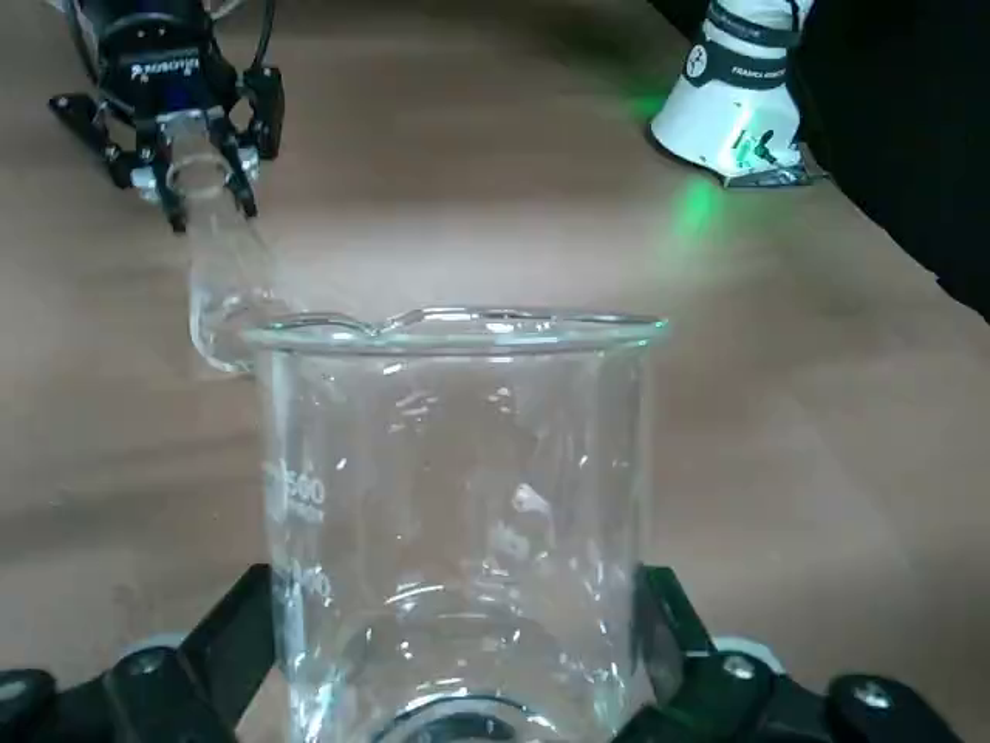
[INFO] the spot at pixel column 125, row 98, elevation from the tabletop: 14.2 centimetres
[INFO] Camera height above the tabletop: 41.1 centimetres
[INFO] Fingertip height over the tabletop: 25.8 centimetres
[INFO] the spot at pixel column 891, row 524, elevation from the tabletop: 0.0 centimetres
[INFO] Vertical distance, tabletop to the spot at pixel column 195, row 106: 13.6 centimetres
